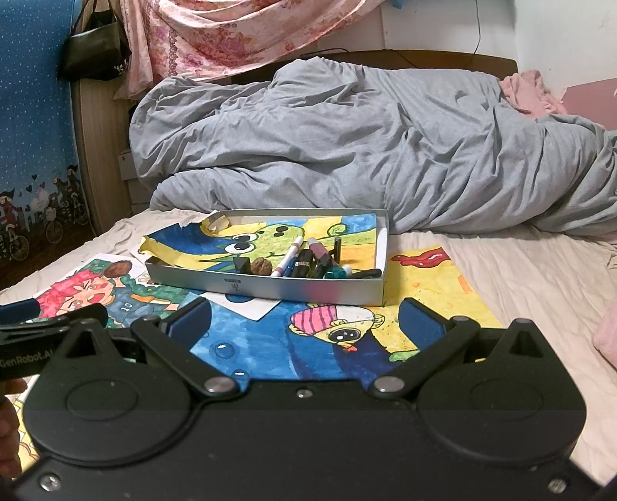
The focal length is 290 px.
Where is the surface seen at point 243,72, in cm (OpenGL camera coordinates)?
(-29.0, 74.9, -111.6)

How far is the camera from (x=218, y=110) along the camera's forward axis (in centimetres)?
84.9

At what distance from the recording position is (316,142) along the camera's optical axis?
0.604 m

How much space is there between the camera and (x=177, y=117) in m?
0.812

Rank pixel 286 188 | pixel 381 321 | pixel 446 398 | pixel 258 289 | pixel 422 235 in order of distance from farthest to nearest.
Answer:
pixel 286 188 > pixel 422 235 > pixel 258 289 > pixel 381 321 > pixel 446 398

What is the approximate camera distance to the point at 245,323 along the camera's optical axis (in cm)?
29.1

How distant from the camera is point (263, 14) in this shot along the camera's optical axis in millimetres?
945

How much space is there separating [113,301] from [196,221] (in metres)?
0.345

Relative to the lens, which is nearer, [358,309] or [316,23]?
[358,309]

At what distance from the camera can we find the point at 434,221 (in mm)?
454

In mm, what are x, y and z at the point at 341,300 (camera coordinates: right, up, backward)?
(35, -65, -293)

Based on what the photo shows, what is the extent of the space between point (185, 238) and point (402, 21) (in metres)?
1.423

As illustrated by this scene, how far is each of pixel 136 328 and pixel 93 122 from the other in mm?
1440

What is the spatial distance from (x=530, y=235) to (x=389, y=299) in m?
0.329

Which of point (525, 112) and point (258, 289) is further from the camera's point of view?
point (525, 112)

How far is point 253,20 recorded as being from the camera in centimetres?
96.2

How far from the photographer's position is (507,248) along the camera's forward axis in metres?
0.366

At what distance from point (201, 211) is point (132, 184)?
82.7 centimetres

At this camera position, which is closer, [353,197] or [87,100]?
[353,197]

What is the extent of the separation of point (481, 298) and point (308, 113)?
557mm

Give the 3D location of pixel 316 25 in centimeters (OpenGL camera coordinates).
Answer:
(3.8, 93.5, -100.3)

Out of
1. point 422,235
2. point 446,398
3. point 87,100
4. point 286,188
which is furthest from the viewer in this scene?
point 87,100

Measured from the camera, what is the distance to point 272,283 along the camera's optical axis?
1.059 feet
